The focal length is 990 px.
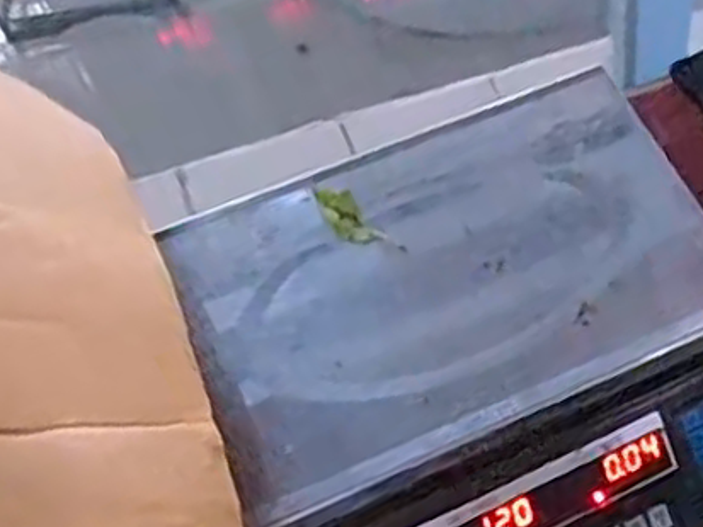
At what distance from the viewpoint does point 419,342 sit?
0.595m

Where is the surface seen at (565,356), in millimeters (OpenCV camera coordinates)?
(123, 53, 563)

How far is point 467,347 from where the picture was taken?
0.584m

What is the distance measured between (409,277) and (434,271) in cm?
1.6

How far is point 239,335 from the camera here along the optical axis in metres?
0.610

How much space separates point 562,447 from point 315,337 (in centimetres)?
16.0

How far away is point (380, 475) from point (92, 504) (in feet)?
0.541

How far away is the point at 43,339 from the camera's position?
1.690ft

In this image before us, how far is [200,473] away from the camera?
0.495 metres

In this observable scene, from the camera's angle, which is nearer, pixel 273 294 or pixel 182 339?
pixel 182 339

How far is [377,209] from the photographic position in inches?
25.70

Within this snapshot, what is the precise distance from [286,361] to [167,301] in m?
0.073

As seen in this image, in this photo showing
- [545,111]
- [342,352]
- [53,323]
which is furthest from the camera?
[545,111]

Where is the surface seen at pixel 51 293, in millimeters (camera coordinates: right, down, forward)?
(-139, 17, 539)

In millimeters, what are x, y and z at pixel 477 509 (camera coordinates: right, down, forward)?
(72, 142, 564)

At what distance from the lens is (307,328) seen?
24.09 inches

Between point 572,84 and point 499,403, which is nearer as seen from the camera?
point 499,403

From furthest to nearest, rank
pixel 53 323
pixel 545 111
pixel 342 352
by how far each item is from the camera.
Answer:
1. pixel 545 111
2. pixel 342 352
3. pixel 53 323

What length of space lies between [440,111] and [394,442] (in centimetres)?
80.6

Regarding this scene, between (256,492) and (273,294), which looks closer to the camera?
(256,492)

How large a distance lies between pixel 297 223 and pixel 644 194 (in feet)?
0.719

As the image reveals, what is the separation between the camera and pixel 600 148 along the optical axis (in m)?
0.635

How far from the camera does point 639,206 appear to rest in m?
0.598
